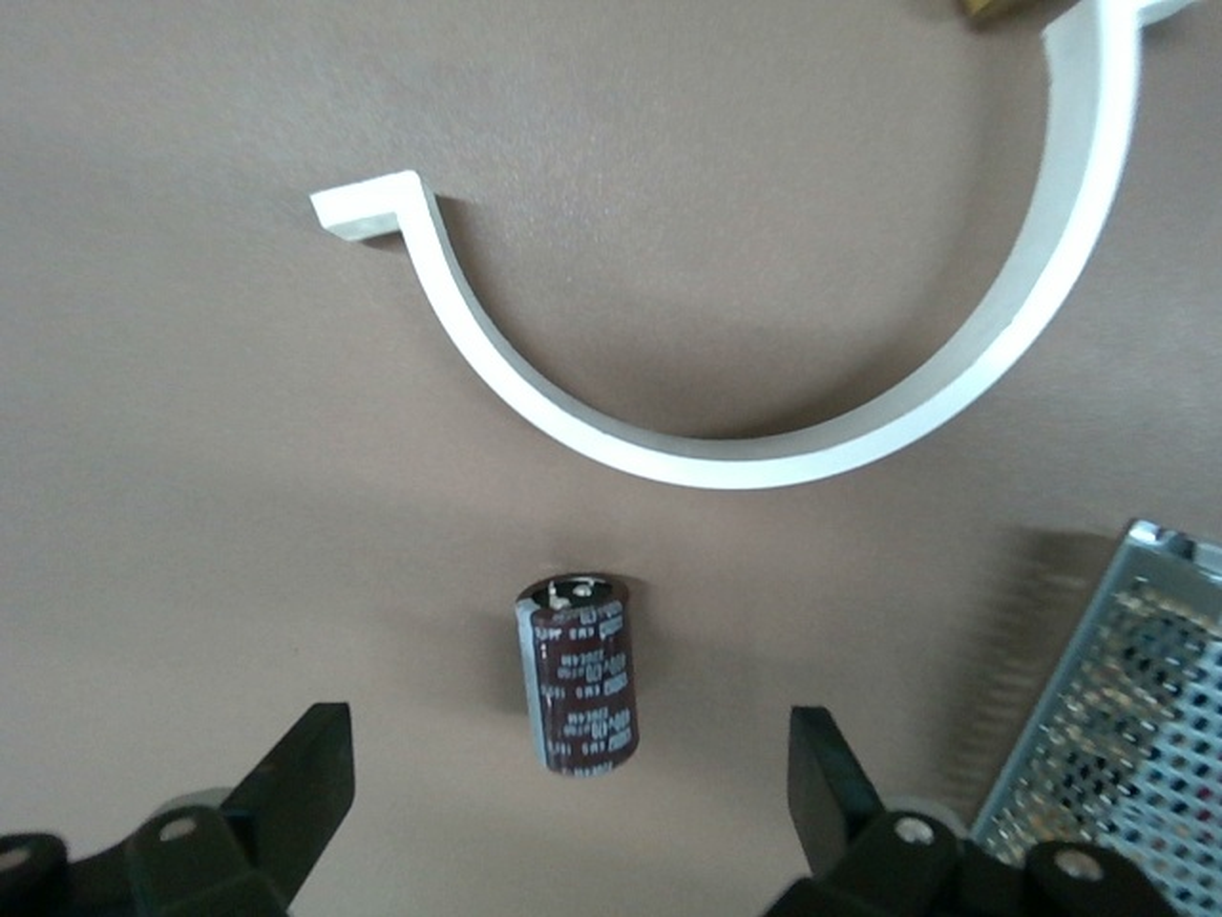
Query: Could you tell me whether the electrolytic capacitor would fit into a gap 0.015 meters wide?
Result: no
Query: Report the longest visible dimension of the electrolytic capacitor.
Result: 0.053 meters
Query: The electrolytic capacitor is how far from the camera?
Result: 0.188 meters
